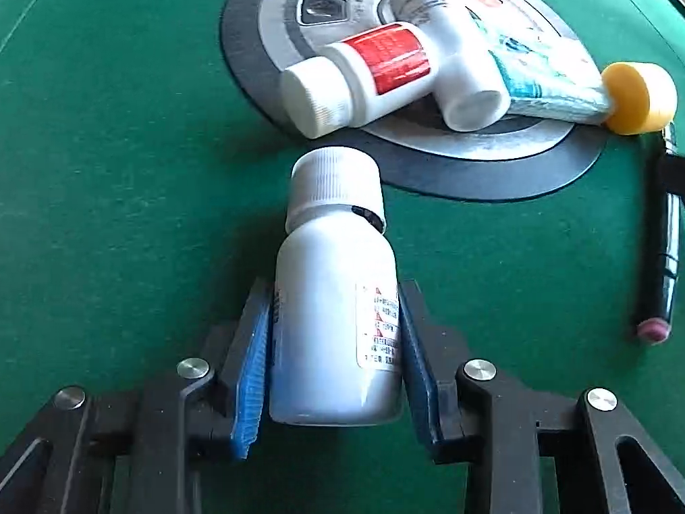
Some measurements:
Figure out whether the white bottle at 335,300 or the round disc at 472,152 is nearer the camera.
the white bottle
Depth of the red-labelled bottle at 378,69 from the viewer?
It's roughly 5.8 inches from the lens.
What's the red-labelled bottle at 378,69's width?
It measures about 1.3 inches.
For the log: distance between the blue tube at 548,77 and the green worktop at 81,158?
Roughly 8.5 inches in a straight line.
